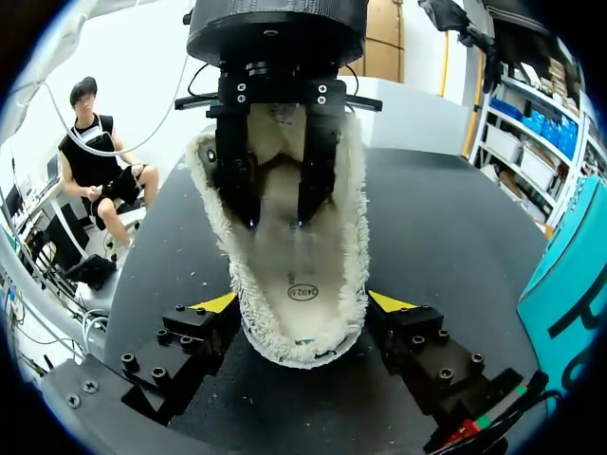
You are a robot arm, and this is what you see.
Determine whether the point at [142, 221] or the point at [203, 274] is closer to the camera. point at [203, 274]
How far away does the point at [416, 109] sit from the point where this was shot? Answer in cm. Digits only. 31
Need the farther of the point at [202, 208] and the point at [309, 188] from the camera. point at [202, 208]
